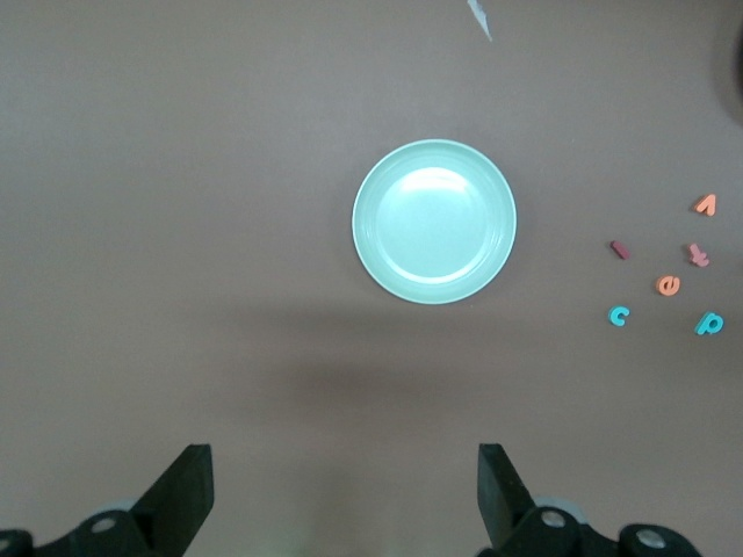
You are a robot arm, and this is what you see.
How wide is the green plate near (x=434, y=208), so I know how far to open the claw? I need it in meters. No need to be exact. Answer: approximately 0.20 meters
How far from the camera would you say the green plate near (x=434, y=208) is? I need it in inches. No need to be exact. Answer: approximately 22 inches
